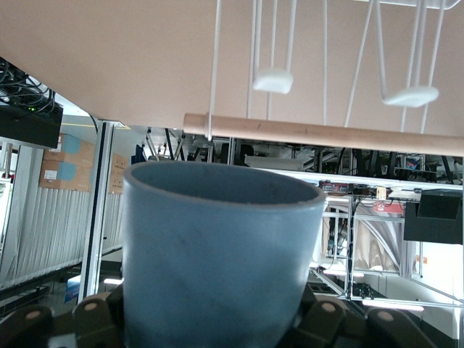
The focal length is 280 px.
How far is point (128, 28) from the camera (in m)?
0.378
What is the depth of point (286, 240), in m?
0.081
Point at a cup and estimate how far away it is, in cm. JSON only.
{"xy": [217, 254], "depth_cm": 7.6}
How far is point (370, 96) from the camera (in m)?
0.533
